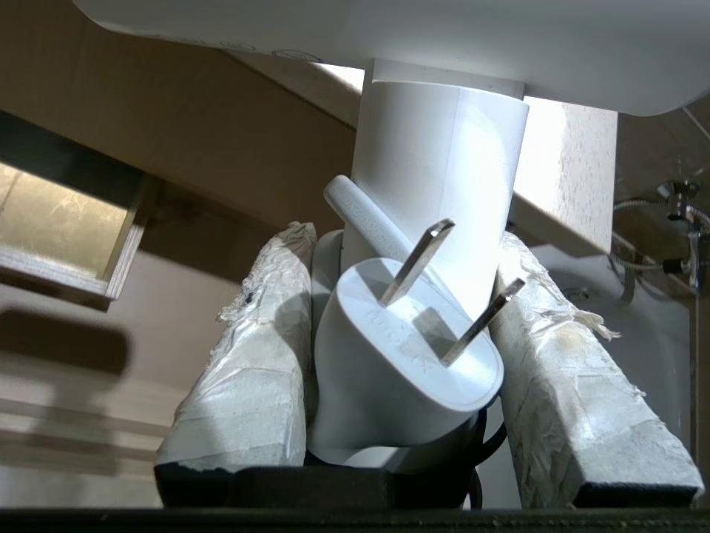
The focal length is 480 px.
The real-world distance between the point at (107, 62) and the point at (124, 312) is approximately 16.7 in.
Relative to the camera, the point at (44, 93) sits at a depth of 17.6 in.
Ranking the point at (212, 263) and the point at (229, 92) by depth, the farther comes out as the point at (212, 263).
The estimated distance from the point at (229, 92) to the point at (44, 93) is 8.2 in.
From where the picture was taken, the point at (319, 87) is about 12.6 in away.
distance from the point at (319, 87) to the point at (212, 263) is roughly 21.3 in
In camera coordinates, the point at (579, 170) has a depth of 17.8 in.
